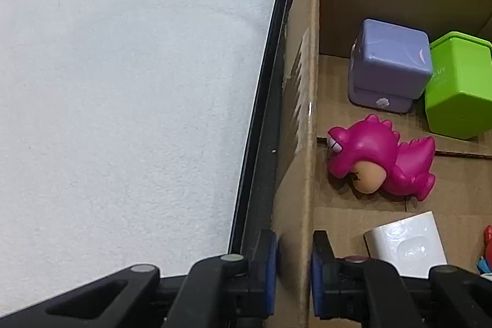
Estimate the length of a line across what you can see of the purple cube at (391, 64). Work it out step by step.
Physical span: about 5.4 cm
Opposite edges: (382, 109), (399, 26)
Span in pixels = sqrt((399 - 382)^2 + (109 - 26)^2) = 85 px
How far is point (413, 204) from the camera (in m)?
0.240
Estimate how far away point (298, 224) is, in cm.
13.4
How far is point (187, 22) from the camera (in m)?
0.304
